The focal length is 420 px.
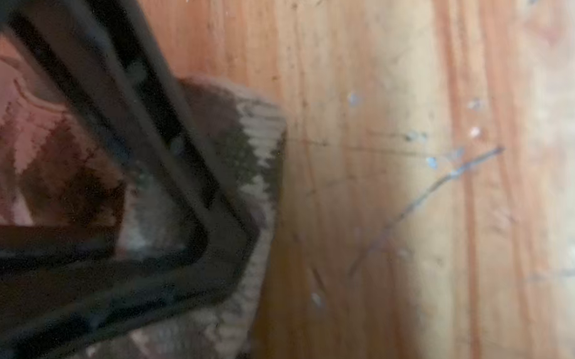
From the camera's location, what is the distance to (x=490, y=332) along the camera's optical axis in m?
0.087

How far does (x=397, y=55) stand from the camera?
0.294ft

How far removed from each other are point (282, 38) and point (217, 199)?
0.044m

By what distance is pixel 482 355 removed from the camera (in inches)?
3.45

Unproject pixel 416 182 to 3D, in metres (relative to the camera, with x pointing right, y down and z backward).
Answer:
(0.024, 0.000, -0.090)

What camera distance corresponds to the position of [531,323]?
8.5cm

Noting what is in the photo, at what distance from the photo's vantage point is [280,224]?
0.101 metres

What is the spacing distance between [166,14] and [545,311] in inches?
4.01

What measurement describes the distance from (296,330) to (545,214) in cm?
5.2

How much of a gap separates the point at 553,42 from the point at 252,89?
0.186ft

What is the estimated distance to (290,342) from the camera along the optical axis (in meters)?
0.102

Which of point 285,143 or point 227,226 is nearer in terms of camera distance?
point 227,226

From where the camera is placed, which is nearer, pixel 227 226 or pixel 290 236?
pixel 227 226

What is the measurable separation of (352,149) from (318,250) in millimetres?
22

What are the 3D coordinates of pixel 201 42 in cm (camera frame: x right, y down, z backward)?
(-2.3, -3.4, -10.7)

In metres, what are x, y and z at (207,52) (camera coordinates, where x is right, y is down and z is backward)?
(-0.021, -0.031, -0.107)

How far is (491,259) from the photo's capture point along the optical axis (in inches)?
3.39

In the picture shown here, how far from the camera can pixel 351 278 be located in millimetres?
96

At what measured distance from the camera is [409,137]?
0.090 m
